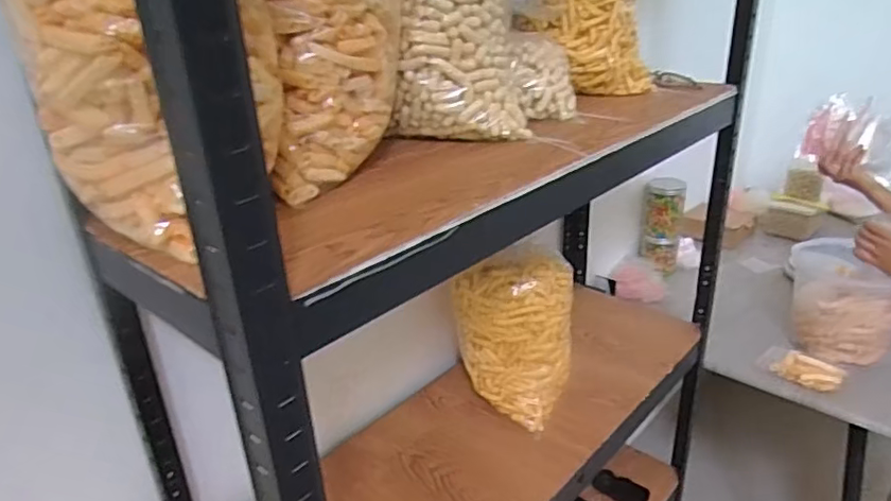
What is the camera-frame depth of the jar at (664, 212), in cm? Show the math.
Edges: (666, 177), (659, 239)
True size across the line of sight: about 15.7 cm
Apparent size = sqrt((666 - 659)^2 + (239 - 177)^2) = 62 px
Focal length: about 620 px
Depth = focal length * true size / apparent size = 620 * 15.7 / 62 = 157.0 cm
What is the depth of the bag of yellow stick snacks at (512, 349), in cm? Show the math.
Edges: (530, 242), (530, 431)
True size across the line of sight: about 29.8 cm
Apparent size = 431 - 242 = 189 px
Depth = focal length * true size / apparent size = 620 * 29.8 / 189 = 97.8 cm
